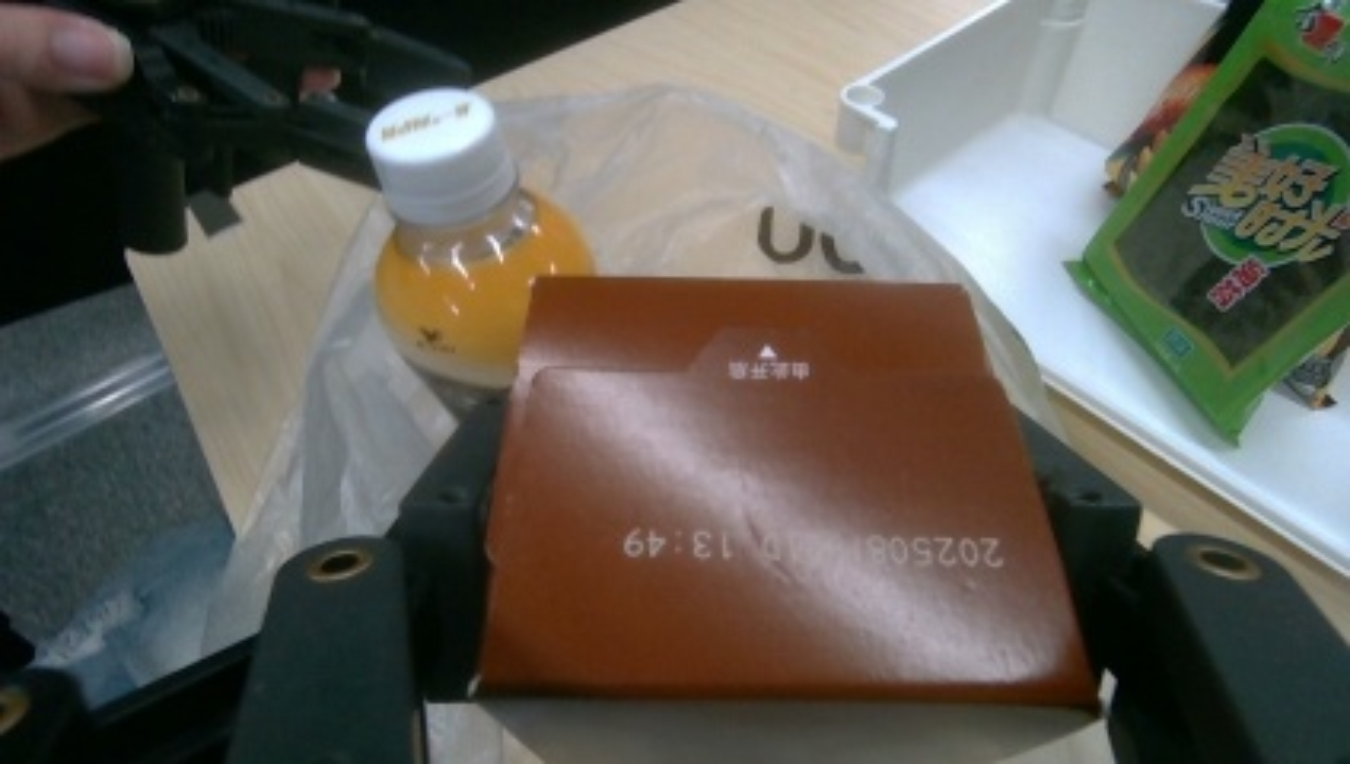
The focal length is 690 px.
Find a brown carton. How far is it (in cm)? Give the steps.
Location: (765, 526)
Edges: (491, 522), (1045, 522)
Size in pixels = 1045 − 491 = 554 px
True size ≈ 5.7 cm
Distance = focal length × true size ÷ size in pixels = 690 × 5.7 ÷ 554 = 7.1 cm
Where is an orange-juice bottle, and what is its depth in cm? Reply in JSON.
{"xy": [463, 272], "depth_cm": 16.8}
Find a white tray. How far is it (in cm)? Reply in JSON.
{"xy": [956, 176], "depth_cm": 38.7}
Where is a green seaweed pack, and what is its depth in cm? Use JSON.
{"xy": [1259, 205], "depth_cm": 25.5}
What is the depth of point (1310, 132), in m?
0.240
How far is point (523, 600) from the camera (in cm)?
6.7
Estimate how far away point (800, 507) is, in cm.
7.2
